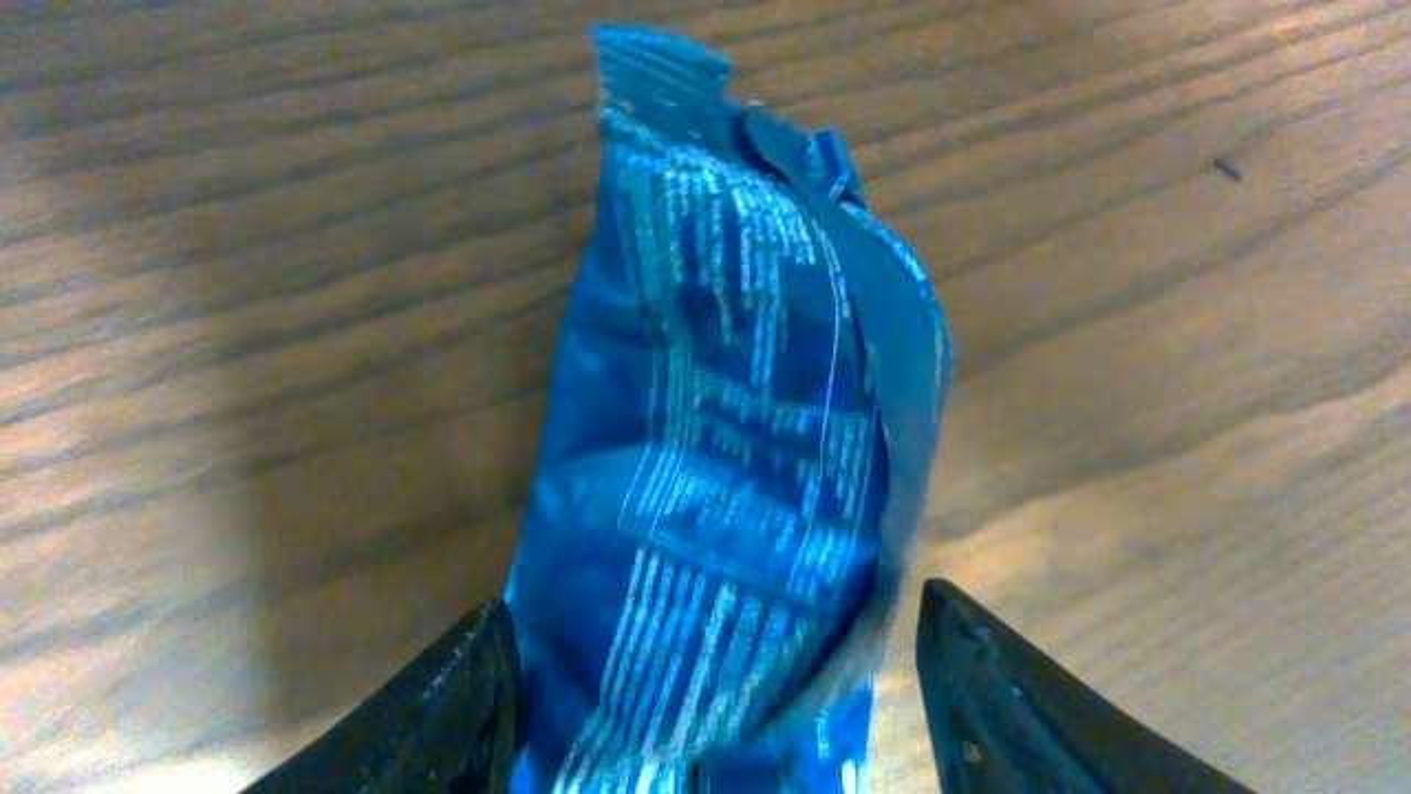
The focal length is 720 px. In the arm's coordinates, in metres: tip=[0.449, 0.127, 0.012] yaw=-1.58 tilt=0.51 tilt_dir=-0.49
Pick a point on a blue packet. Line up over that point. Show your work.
Blue packet: pixel (752, 365)
Spot straight below the gripper: (697, 656)
Gap right in the picture: about 0.004 m
Gap up in the picture: about 0.038 m
Picture right, in the arm's axes = (cos(yaw), sin(yaw)) = (cos(-1.58), sin(-1.58)) = (-0.009, -1.000)
Picture up, in the arm's axes = (-sin(yaw), cos(yaw)) = (1.000, -0.009)
Move = gap right * picture right + gap up * picture up = 0.004 * (-0.009, -1.000) + 0.038 * (1.000, -0.009) = (0.038, -0.004) m
Goal = tip + move = (0.449, 0.127) + (0.038, -0.004) = (0.487, 0.123) m
Distance to move = sqrt(0.038^2 + (-0.004)^2) = 0.038 m
Lined up before moving (within 0.02 m)? 0.038 >= 0.02, so no
